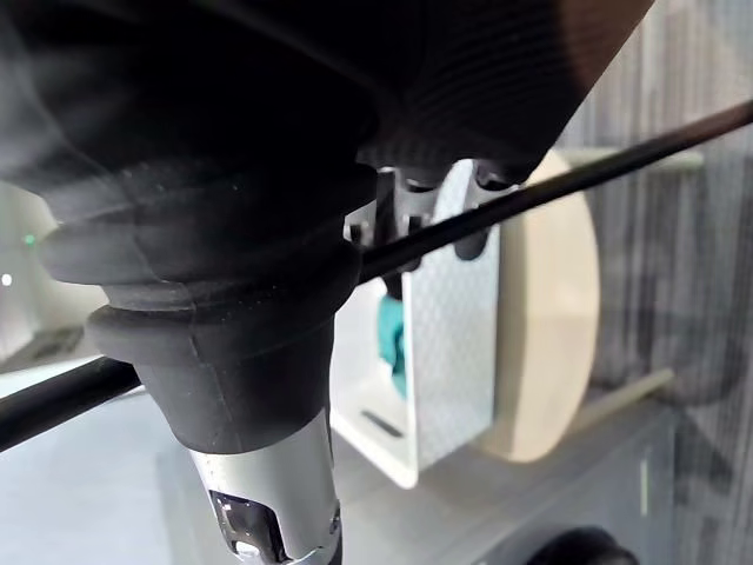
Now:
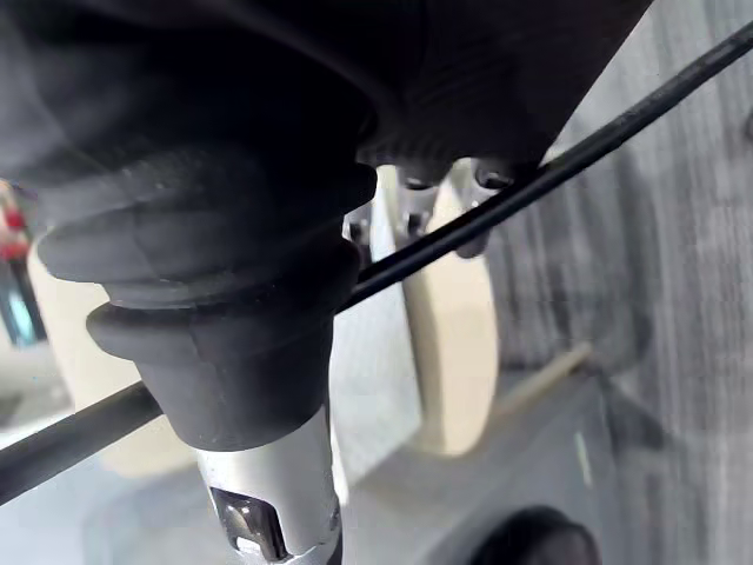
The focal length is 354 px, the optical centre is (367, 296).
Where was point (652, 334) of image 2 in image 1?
[746, 373]
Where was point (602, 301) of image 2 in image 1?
[695, 328]
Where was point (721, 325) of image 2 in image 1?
out of view
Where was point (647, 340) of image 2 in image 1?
[739, 378]
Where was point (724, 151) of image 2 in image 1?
out of view
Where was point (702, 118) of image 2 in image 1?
out of view
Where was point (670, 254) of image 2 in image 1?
out of view
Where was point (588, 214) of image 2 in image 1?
[700, 233]
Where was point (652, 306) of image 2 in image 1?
[752, 343]
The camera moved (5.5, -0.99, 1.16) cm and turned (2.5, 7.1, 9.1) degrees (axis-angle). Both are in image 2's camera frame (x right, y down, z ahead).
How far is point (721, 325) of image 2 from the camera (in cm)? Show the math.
In image 1: out of view, so can't triangulate
Depth by eye ≈ 54.8 cm
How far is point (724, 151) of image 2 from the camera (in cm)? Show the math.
In image 1: out of view, so can't triangulate
Depth by eye ≈ 49.3 cm
